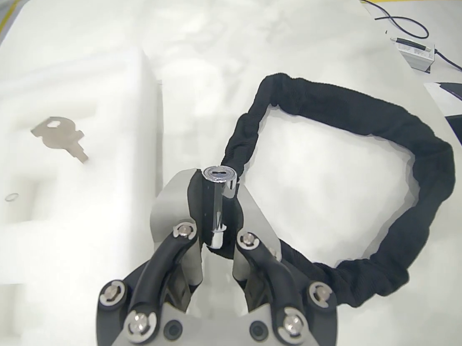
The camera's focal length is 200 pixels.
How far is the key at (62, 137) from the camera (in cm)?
14.4
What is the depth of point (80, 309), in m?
0.122
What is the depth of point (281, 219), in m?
0.165
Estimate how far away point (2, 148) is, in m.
0.181
